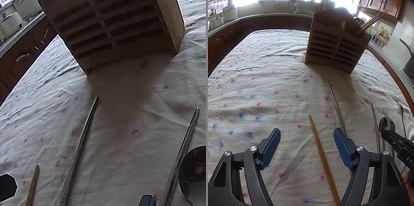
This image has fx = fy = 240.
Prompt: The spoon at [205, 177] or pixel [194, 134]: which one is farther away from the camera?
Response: pixel [194, 134]

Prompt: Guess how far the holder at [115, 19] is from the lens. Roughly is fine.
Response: 266 millimetres

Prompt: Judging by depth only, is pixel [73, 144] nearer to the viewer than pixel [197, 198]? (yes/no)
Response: no

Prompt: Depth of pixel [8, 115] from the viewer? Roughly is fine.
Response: 427 millimetres

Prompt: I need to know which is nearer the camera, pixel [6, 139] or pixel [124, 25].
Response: pixel [124, 25]

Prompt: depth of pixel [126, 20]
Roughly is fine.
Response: 260 millimetres

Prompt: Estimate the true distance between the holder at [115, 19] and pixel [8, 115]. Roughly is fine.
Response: 275 millimetres

